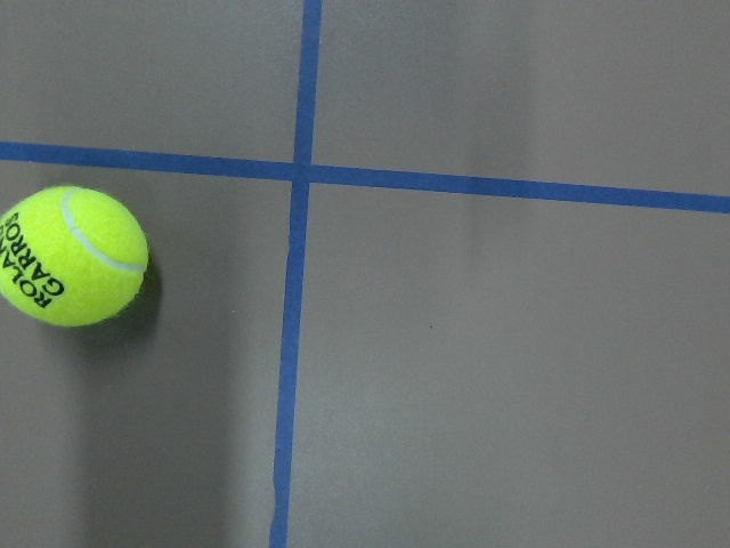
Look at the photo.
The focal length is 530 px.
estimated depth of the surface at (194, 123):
295 mm.
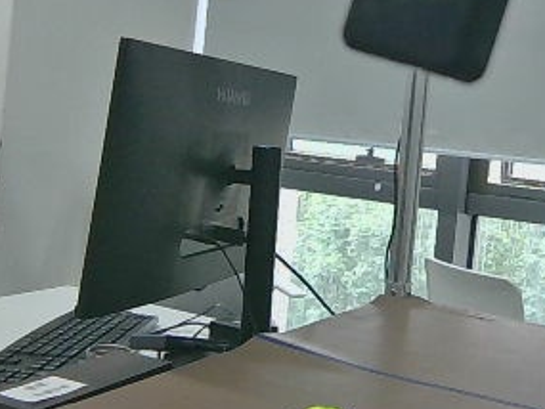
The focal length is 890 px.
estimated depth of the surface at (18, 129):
2373 mm.
